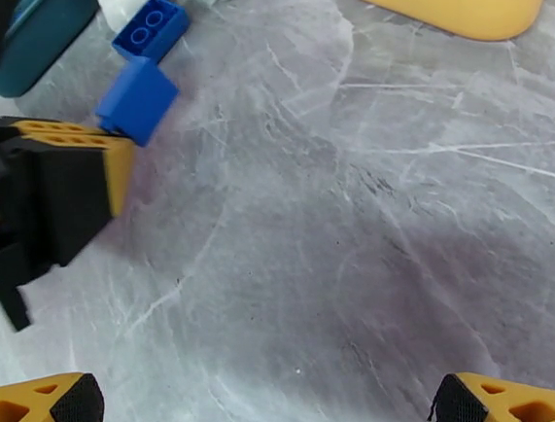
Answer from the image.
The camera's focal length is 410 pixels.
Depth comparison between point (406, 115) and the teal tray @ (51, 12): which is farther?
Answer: The teal tray @ (51, 12).
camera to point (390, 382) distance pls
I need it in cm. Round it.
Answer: That's 16 cm.
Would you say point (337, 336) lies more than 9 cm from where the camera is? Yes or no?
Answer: Yes.
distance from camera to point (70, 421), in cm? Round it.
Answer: Roughly 7 cm from the viewpoint.
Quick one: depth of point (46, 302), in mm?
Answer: 232 mm, roughly.
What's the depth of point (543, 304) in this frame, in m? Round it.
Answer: Roughly 0.14 m.
